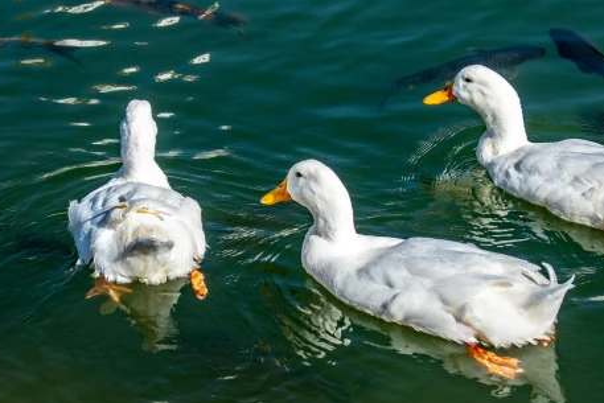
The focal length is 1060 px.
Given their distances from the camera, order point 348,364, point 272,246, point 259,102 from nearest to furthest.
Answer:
1. point 348,364
2. point 272,246
3. point 259,102

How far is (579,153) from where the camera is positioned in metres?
8.48

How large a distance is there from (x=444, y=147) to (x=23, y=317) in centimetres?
425

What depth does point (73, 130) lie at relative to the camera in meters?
10.1

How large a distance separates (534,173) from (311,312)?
7.68ft

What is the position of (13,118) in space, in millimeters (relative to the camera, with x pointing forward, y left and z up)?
(10374, 2830, 818)

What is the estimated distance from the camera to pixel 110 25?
39.3 feet

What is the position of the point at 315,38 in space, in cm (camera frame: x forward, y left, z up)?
(1150, -14, 177)

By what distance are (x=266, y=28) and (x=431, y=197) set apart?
3.61 meters

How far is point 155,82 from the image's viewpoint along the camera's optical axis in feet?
35.7

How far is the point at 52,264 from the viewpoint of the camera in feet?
27.1

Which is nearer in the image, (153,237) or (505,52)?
(153,237)

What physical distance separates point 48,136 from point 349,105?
9.56 feet

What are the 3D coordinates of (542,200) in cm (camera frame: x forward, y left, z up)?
(861, -196, 1)

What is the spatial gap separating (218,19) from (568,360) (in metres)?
6.42

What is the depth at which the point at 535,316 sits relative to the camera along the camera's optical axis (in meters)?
6.75

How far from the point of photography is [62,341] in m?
7.37

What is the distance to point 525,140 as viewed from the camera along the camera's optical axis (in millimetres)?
9263

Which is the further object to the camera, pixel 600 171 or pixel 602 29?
pixel 602 29

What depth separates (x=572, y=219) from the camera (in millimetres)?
8407

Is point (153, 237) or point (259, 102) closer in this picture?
point (153, 237)

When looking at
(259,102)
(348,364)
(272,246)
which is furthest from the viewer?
(259,102)

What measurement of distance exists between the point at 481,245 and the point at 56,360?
3.32m
